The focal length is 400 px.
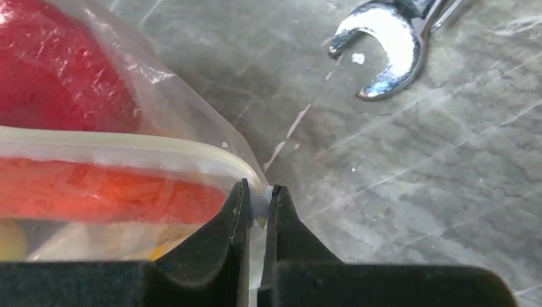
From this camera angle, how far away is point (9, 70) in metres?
0.159

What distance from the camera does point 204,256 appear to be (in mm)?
81

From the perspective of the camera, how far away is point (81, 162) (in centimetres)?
14.5

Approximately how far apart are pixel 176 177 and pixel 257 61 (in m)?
0.113

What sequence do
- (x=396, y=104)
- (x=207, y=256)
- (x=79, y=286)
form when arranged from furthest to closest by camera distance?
(x=396, y=104) → (x=207, y=256) → (x=79, y=286)

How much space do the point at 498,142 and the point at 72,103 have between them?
19.0 cm

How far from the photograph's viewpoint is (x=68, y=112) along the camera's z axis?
16.2 cm

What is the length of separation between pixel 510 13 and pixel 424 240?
0.116 metres

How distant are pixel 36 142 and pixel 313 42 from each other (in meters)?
0.148

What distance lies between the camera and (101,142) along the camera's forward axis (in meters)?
0.141

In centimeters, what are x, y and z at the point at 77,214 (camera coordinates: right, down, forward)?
(-7.3, 2.3, 15.2)

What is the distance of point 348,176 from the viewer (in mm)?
222

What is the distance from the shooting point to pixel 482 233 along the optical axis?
0.192 meters

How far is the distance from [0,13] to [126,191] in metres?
0.092

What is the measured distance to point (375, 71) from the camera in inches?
8.21

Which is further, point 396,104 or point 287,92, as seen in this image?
point 287,92

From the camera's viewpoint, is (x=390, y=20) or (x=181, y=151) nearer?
(x=181, y=151)

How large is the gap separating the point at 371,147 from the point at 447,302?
0.188 m

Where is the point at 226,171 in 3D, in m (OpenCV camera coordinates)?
(-0.017, 0.007, 0.150)

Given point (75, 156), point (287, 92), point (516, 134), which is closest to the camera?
point (75, 156)

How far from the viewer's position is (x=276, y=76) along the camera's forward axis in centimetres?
23.8

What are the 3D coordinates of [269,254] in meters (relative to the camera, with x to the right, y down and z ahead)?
(0.000, 0.021, 0.086)

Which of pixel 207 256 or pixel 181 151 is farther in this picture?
pixel 181 151
